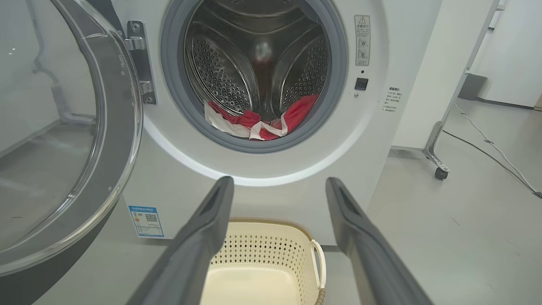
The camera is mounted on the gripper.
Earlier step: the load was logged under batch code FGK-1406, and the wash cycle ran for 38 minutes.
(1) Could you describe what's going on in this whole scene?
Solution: A front-loading washing machine stands with its round door swung open to the left, and some red and white fabric lies inside. A cream-coloured perforated basket sits on the floor in front of it, between two dark gripper fingers. On the right there is a pale floor with a cable and a wheeled stand.
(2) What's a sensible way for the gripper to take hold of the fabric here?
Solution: Pinch a loose fold gently and lift it slowly so it doesn't snag on the rim.
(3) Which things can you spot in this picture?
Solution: Washing machine, cloth, basket, gripper fingers, cable, caster wheel
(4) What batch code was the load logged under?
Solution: FGK-1406
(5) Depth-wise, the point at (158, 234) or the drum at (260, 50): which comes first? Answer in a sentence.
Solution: Between the point at (158, 234) and the drum at (260, 50), the lens is nearest to the point at (158, 234).
